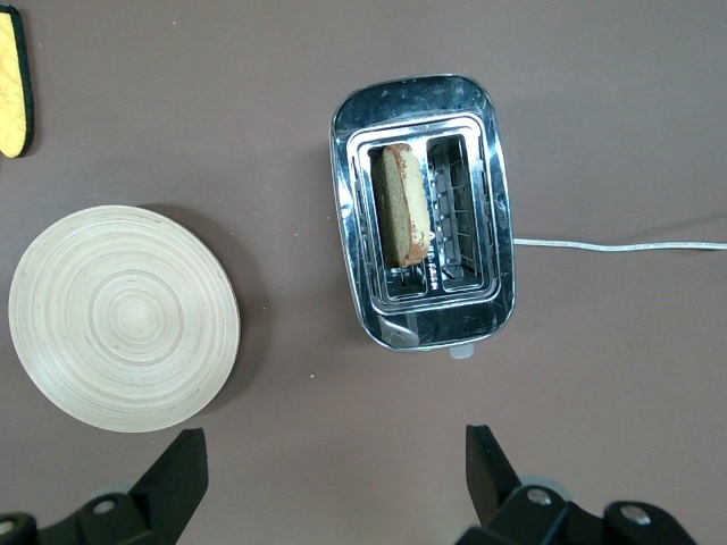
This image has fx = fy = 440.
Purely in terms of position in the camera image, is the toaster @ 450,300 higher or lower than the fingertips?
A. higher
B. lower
A
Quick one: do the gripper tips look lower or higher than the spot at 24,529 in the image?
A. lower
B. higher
B
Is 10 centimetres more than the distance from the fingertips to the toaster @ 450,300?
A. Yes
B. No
B
